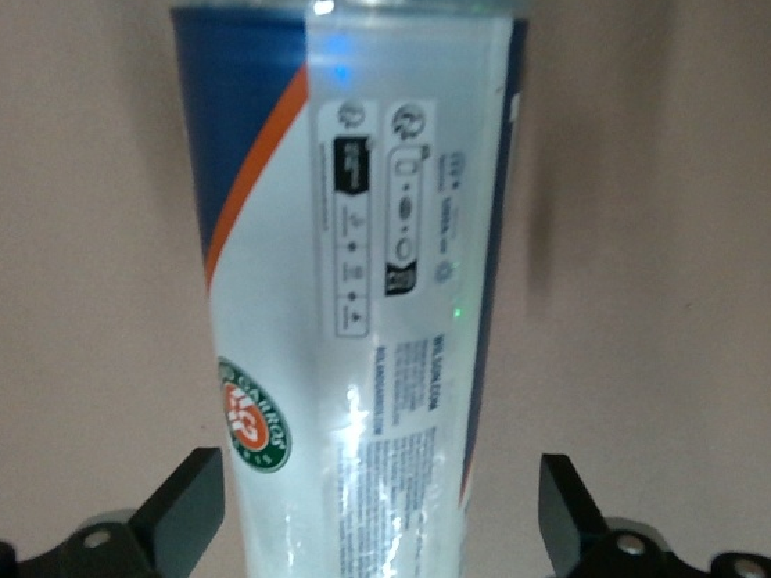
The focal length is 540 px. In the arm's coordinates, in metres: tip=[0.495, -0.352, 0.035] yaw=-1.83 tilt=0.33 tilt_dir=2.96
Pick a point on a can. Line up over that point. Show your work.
Can: pixel (351, 71)
Spot straight below the gripper: (382, 482)
Error right in the picture ≈ 0.000 m
Error up in the picture ≈ 0.119 m
Picture right, in the arm's axes = (cos(yaw), sin(yaw)) = (cos(-1.83), sin(-1.83)) = (-0.256, -0.967)
Picture up, in the arm's axes = (-sin(yaw), cos(yaw)) = (0.967, -0.256)
Move = error right × picture right + error up × picture up = 0.000 × (-0.256, -0.967) + 0.119 × (0.967, -0.256) = (0.115, -0.030) m
New position = tip + move = (0.495, -0.352) + (0.115, -0.030) = (0.610, -0.382) m
Distance to move = √(0.115² + (-0.030)²) = 0.119 m
Lined up to begin with (within 0.02 m)? 0.119 ≥ 0.02, so no
